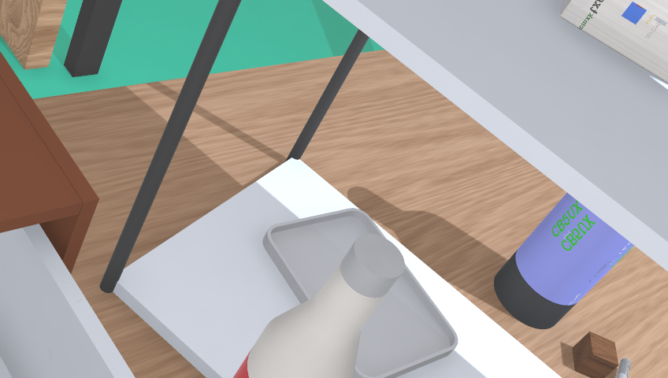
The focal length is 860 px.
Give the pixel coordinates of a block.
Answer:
(595, 356)

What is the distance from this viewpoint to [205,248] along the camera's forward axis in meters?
0.706

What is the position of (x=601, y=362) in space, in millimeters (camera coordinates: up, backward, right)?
(-163, -808, 251)

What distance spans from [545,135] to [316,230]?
0.369 meters

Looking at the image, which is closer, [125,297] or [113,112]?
[125,297]

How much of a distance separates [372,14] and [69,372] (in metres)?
0.229

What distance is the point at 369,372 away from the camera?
0.686 m

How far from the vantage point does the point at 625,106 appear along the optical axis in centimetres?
49.9

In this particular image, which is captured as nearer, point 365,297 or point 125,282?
point 365,297

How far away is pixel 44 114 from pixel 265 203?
20.8 centimetres

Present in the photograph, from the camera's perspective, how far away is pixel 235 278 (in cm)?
69.8

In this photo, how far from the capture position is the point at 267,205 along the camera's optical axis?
30.53 inches

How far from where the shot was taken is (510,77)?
461 millimetres

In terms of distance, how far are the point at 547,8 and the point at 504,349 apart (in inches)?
13.61

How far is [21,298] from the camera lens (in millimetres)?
401

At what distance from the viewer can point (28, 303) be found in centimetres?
39.7

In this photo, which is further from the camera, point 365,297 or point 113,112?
point 113,112

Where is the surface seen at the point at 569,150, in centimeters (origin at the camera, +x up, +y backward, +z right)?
(1.9, -43.3, 11.8)

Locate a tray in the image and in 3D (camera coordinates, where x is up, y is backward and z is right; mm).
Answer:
(398,316), at (-111, -744, 56)

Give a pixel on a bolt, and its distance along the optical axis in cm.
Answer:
(623, 368), 82.8 cm
